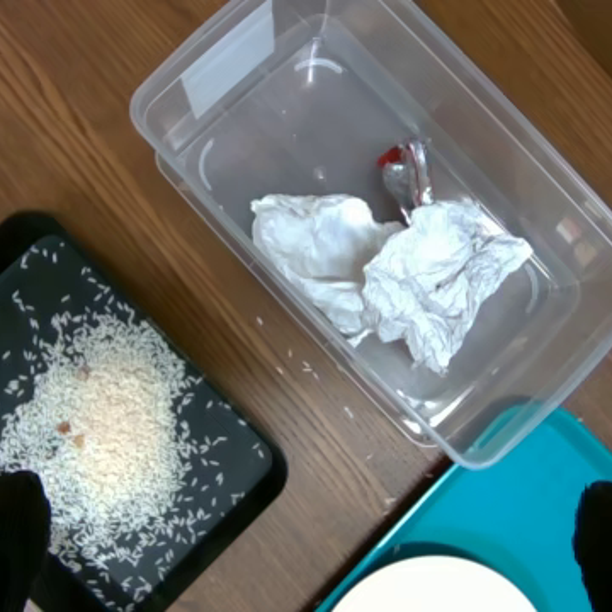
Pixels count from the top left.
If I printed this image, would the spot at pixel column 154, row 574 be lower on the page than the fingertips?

Yes.

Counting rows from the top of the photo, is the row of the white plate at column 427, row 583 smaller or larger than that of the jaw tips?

Larger.

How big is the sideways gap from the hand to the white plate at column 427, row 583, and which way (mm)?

85 mm to the right.

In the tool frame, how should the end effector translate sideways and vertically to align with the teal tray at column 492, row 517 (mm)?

140 mm to the right, then 268 mm down.

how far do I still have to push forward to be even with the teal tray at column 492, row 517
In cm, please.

~24.7 cm.

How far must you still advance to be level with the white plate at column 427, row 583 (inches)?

~8.2 in.

